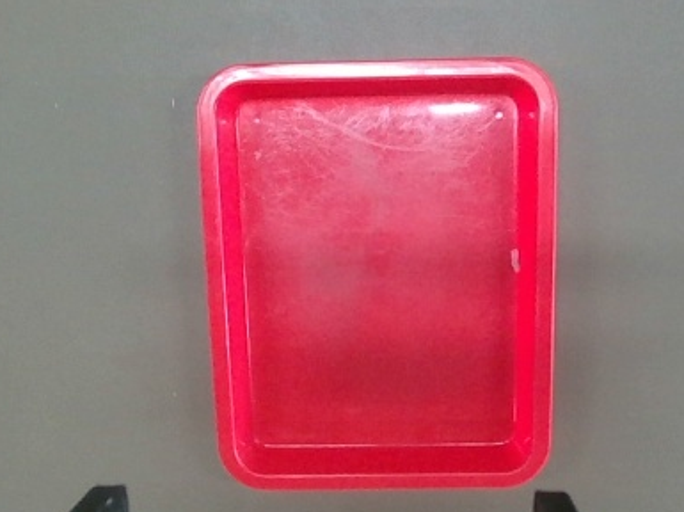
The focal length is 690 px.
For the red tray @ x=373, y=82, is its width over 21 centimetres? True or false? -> true
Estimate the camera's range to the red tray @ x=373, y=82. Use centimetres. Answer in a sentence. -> The red tray @ x=373, y=82 lies at roughly 51.4 centimetres from the camera.
